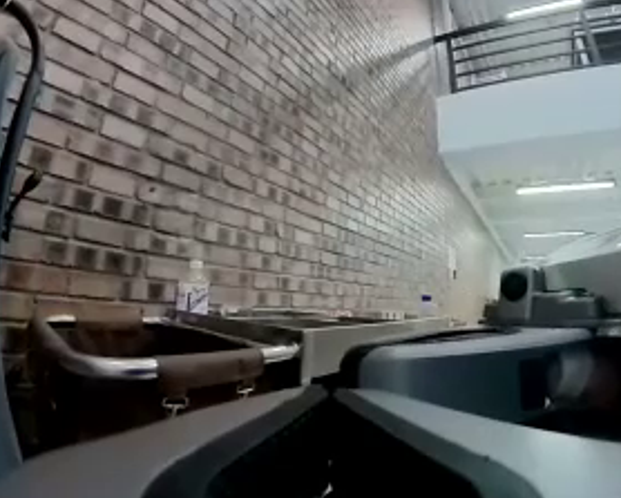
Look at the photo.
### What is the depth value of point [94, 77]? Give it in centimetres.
65.4 cm.

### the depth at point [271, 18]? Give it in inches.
44.7 in.

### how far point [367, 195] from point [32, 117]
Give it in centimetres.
145.9 cm.

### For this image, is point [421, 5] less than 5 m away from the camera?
Yes.

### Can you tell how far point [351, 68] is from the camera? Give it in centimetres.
163.2 cm.

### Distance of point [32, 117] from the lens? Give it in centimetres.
55.6 cm.

